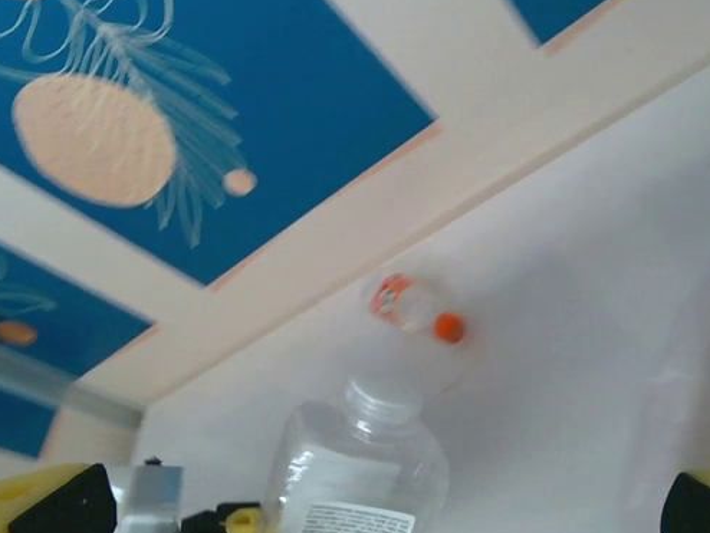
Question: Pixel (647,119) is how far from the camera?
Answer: 576 millimetres.

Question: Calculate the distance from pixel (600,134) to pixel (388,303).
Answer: 298 millimetres.

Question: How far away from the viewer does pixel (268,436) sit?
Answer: 747 millimetres.

